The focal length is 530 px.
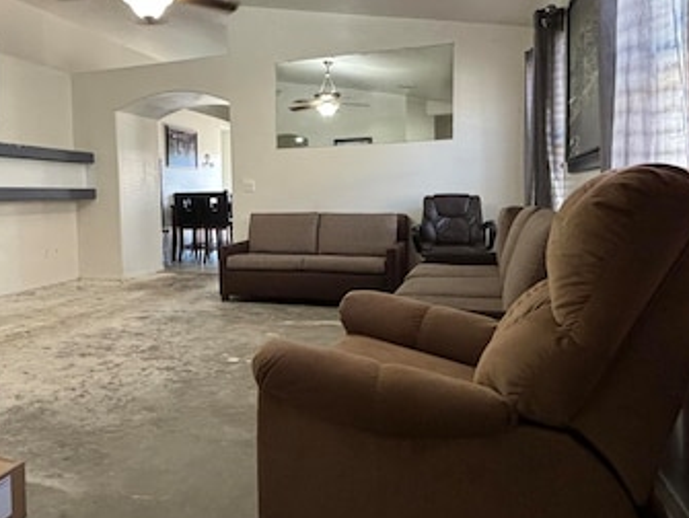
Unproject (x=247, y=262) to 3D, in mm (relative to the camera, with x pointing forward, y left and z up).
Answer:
(4932, 935, -13)

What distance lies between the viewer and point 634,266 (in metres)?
1.06

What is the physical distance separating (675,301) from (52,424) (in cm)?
232

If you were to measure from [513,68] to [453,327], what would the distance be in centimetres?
425

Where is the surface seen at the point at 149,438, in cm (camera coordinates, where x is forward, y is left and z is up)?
(215, 81, -73)

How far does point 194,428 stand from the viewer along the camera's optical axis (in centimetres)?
226

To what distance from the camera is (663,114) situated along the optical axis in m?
1.77

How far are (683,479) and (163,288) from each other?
16.4 ft

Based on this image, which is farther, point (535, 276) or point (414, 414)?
point (535, 276)

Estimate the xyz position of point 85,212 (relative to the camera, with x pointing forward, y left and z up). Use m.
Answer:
(6.26, 3.24, 0.59)

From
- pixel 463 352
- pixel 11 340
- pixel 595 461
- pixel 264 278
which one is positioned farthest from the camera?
pixel 264 278

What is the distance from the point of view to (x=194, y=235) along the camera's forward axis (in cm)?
879

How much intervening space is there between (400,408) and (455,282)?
7.43 feet

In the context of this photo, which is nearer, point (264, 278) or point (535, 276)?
point (535, 276)

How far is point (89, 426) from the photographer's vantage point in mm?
2246

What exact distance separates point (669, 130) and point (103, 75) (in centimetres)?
611

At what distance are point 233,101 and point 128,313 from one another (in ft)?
8.99

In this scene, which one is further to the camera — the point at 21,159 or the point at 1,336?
the point at 21,159

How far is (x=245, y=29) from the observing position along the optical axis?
19.0ft

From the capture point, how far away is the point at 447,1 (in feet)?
15.4

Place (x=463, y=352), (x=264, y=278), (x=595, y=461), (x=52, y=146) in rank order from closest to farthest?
(x=595, y=461), (x=463, y=352), (x=264, y=278), (x=52, y=146)

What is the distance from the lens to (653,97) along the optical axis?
1.82 m

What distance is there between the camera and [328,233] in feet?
17.5
